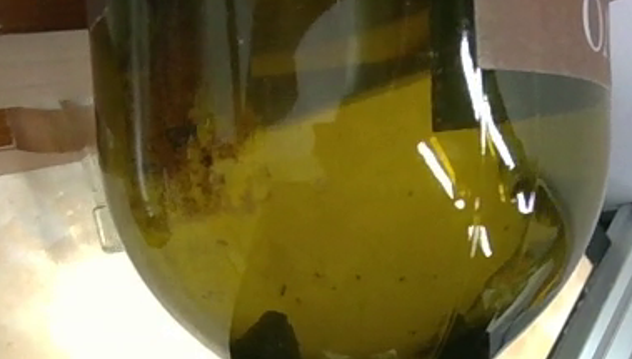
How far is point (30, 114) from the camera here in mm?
232

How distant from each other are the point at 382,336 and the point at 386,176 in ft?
0.072

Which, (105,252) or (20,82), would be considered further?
(105,252)

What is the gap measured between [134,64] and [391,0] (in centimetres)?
3.5

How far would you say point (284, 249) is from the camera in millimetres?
90

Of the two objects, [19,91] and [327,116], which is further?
[19,91]

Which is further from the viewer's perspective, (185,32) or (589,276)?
(589,276)

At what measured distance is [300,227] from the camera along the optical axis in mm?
89

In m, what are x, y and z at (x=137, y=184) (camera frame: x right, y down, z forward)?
(-0.024, 0.001, 0.100)

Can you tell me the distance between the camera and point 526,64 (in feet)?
0.297

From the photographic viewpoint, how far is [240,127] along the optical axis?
89mm

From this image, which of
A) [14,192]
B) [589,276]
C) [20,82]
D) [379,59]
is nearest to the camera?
[379,59]

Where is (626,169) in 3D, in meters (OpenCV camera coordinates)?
(0.208, -0.007, 0.471)

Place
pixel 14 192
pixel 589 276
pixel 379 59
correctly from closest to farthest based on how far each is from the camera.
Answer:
pixel 379 59 < pixel 14 192 < pixel 589 276

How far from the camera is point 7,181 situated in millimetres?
256

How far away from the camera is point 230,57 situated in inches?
3.50

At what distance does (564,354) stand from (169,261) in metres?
0.357

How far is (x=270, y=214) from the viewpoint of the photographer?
8.9 cm

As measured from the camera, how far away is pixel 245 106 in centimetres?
8.8

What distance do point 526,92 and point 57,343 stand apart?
214 millimetres

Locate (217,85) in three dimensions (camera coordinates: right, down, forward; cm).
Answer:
(-1.2, -1.1, 9.0)

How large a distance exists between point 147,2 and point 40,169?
0.605 feet

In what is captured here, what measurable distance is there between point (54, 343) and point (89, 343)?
0.039 feet
